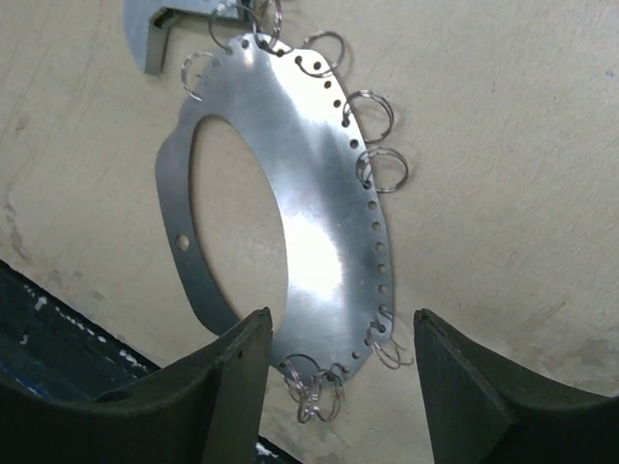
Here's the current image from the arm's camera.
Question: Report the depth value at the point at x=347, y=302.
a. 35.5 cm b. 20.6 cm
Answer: b. 20.6 cm

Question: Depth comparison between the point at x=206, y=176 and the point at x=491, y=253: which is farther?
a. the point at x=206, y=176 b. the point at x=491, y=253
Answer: a. the point at x=206, y=176

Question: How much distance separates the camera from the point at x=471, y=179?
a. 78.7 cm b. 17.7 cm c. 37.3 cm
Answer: b. 17.7 cm

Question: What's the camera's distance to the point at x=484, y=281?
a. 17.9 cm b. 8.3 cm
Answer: a. 17.9 cm

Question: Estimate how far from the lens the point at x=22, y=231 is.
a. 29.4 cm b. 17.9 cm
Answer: a. 29.4 cm

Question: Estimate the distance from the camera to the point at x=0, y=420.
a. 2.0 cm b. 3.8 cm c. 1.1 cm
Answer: b. 3.8 cm

